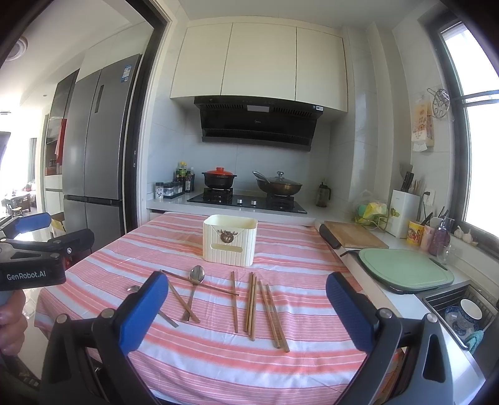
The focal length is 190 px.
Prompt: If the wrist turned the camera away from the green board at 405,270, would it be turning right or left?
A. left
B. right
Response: A

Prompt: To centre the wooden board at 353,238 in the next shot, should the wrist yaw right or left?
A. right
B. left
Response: A

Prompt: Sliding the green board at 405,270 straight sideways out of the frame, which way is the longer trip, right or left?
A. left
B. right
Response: A

